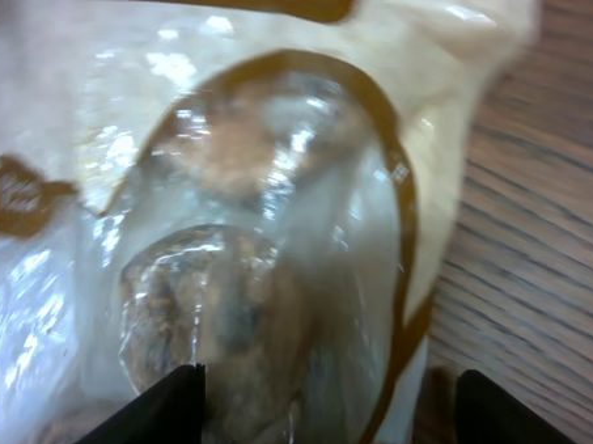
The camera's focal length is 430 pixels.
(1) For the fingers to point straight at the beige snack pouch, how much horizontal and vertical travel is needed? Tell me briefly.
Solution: Translate 39 mm left and 28 mm up.
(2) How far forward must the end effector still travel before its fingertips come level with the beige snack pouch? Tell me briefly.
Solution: 43 mm in the pointing direction.
